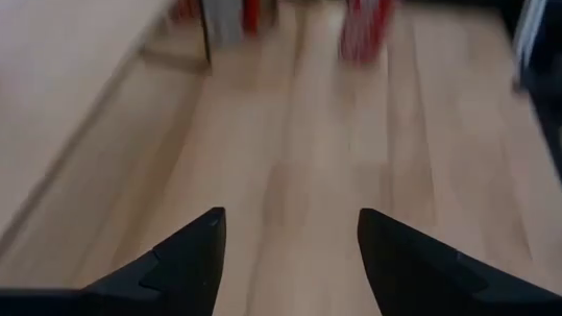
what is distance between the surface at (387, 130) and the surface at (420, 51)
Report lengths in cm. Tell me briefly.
About 17.8 centimeters, straight-line.
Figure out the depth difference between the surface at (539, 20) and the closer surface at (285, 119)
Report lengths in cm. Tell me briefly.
Roughly 9.6 centimeters.
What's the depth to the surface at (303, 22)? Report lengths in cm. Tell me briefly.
Somewhere near 55.4 centimeters.
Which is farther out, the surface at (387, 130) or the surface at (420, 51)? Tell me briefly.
The surface at (420, 51) is more distant.
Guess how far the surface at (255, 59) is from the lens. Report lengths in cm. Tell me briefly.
Roughly 49.5 centimeters.
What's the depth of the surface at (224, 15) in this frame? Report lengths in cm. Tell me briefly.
Looks like 47.1 centimeters.
